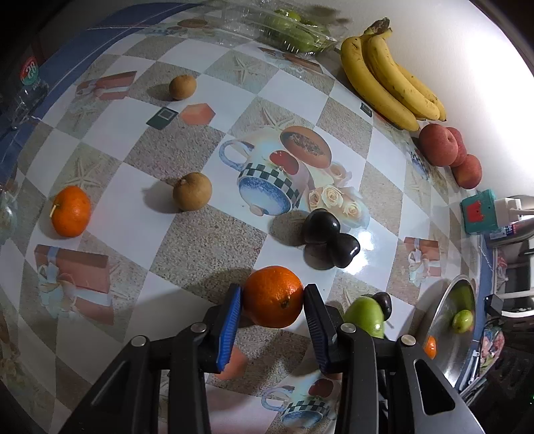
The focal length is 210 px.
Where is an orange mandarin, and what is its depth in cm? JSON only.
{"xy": [272, 296], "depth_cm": 11.2}
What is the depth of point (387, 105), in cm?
20.8
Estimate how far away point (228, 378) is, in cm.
12.3
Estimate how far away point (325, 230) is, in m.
0.142
